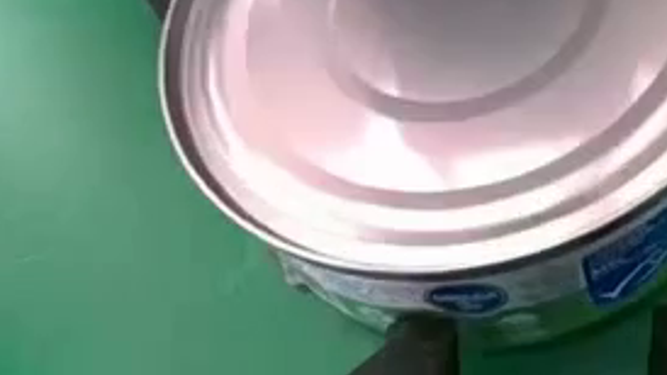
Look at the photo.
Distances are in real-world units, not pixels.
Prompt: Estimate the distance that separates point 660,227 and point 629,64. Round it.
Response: ~2 centimetres

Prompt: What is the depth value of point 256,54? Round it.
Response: ~10 centimetres

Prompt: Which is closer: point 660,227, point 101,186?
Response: point 660,227

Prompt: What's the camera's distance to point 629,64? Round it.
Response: ~8 centimetres

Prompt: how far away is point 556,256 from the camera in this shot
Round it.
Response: ~8 centimetres

